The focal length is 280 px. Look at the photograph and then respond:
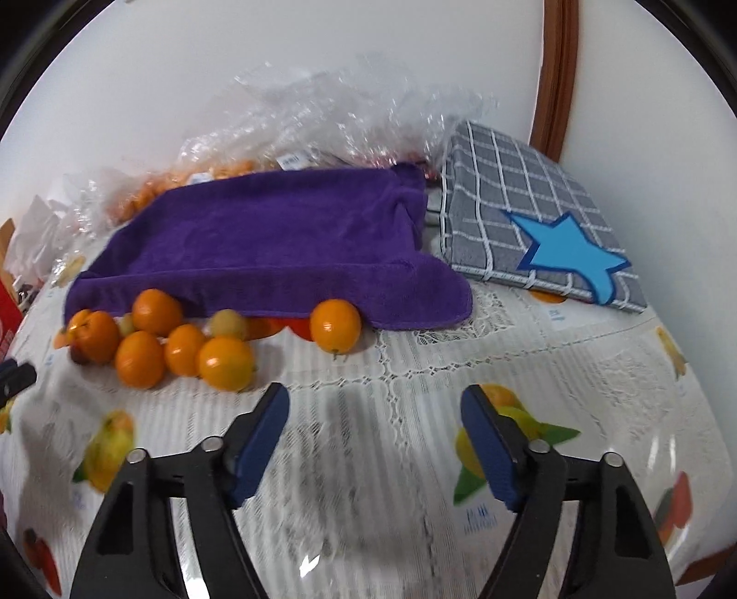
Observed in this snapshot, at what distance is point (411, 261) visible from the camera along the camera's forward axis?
17.7cm

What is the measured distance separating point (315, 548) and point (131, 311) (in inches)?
9.24

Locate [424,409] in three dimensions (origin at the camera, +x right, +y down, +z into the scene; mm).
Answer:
(28, 54, 151)

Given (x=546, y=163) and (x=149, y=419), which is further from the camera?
(x=546, y=163)

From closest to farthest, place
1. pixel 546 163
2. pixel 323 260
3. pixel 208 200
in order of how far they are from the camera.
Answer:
1. pixel 323 260
2. pixel 208 200
3. pixel 546 163

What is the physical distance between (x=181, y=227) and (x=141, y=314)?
189 millimetres

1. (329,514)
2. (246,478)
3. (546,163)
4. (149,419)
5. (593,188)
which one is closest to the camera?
(246,478)

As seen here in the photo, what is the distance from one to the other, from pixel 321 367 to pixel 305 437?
47 millimetres

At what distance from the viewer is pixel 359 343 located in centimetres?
18.4

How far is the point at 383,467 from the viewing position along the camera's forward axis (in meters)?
0.127

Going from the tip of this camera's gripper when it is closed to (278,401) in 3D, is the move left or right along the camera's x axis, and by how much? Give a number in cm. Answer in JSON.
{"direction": "left", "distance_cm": 3.7}

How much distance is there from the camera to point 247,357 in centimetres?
14.9

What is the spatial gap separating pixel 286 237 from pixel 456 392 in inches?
8.14

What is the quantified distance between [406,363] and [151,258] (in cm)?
29.3

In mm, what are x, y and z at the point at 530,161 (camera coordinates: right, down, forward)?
(234, -226, 333)

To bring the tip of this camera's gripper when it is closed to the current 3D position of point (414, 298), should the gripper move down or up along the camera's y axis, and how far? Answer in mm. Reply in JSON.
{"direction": "up", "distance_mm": 45}

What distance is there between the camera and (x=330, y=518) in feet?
0.350

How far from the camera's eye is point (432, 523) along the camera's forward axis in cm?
10.4

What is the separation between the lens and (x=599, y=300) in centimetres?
20.4

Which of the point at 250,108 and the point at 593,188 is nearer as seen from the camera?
the point at 250,108

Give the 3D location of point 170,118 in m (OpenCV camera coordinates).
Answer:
(-0.380, -0.364, 0.335)

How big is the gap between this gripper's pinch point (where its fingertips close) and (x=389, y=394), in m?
0.031

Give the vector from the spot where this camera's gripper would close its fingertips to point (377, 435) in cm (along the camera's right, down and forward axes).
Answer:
(0.1, 2.8, 1.0)

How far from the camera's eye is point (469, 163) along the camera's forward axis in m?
0.304

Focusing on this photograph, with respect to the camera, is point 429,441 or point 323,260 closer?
point 429,441

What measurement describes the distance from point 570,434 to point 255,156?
0.501m

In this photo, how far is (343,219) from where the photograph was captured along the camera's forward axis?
28.5 centimetres
